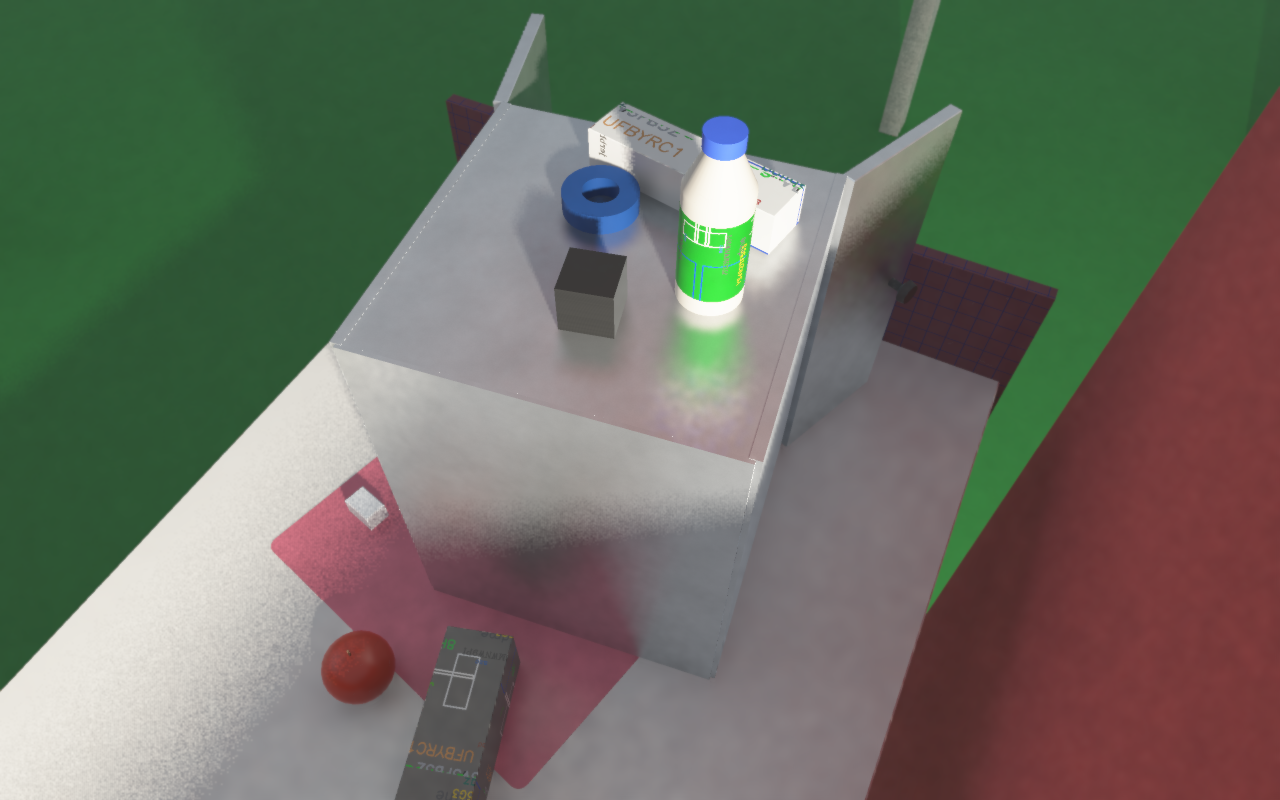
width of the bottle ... 5.2 cm
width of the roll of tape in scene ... 6.5 cm
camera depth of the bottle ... 59.9 cm
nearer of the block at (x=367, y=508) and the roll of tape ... the roll of tape
